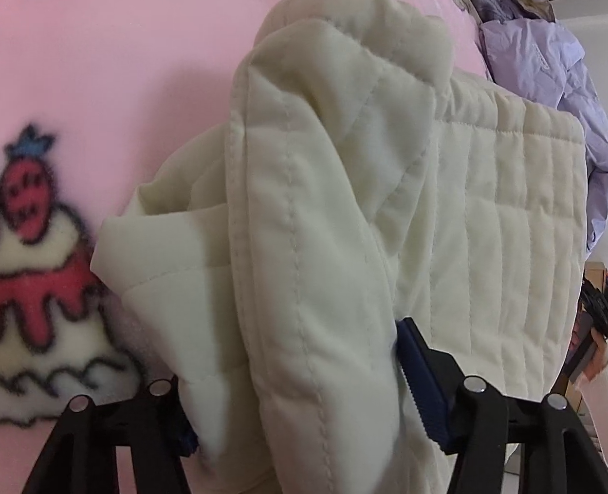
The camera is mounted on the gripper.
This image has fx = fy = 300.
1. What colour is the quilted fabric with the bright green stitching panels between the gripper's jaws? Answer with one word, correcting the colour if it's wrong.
Cream
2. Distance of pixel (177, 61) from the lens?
Around 10.0 centimetres.
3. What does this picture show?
A robot or hand-held gripper's dark jaws are at a cream quilted fabric item lying on a pink surface with a cartoon dessert design.
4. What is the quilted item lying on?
A pink cartoon-print fabric
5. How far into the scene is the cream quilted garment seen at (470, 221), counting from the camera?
Around 14.5 centimetres.
